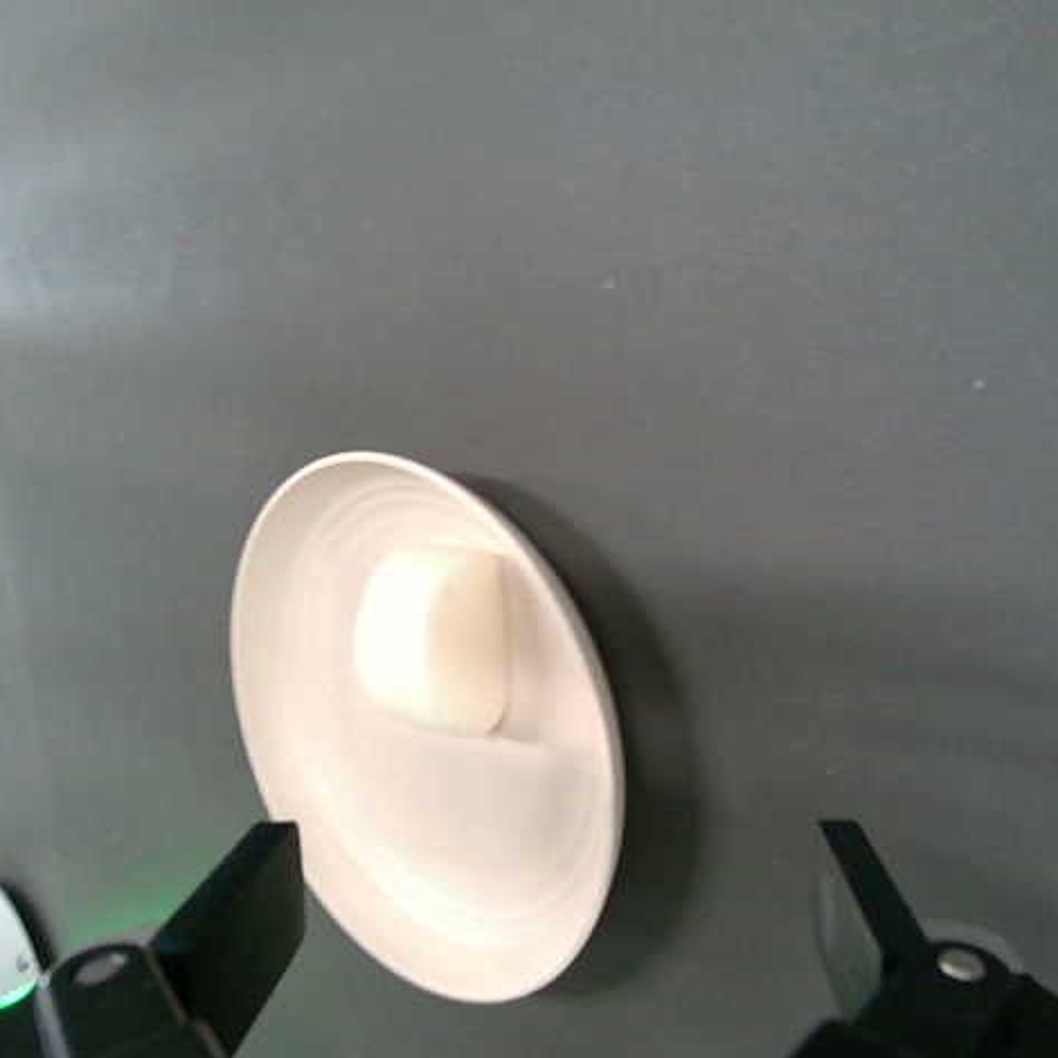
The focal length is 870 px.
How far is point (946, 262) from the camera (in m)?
0.201
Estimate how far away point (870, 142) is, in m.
0.206
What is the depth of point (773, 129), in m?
0.219
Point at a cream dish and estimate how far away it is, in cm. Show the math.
Location: (478, 876)
Edge pixels: (301, 468), (555, 976)
Apparent size = √((555 − 301)² + (976 − 468)²) = 568 px
True size ≈ 19.3 cm
Distance from the camera = focal length × true size ÷ apparent size = 870 × 19.3 ÷ 568 = 29.6 cm
